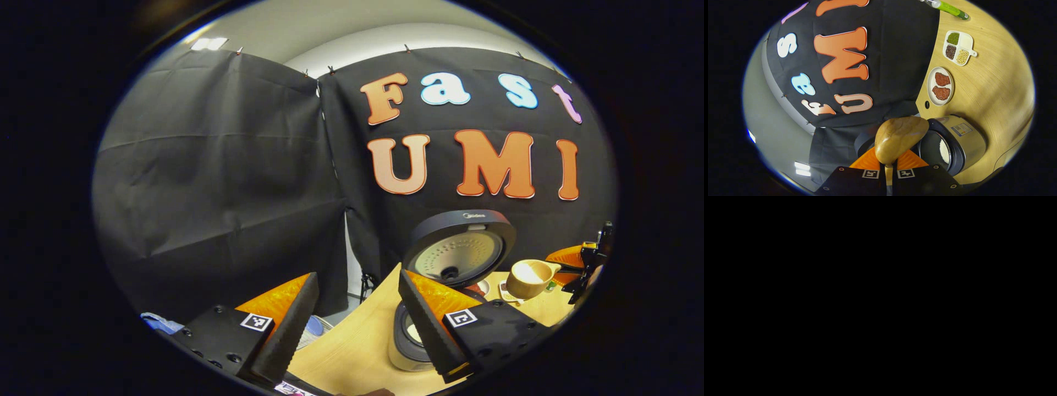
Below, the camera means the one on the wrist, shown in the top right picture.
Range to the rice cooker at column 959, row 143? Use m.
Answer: 0.147 m
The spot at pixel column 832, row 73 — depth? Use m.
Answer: 0.568 m
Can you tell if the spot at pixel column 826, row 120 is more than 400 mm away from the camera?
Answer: Yep
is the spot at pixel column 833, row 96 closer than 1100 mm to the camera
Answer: Yep
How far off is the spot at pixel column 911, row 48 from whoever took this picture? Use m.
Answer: 0.473 m
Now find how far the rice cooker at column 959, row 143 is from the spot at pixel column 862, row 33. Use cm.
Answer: 61.7 cm
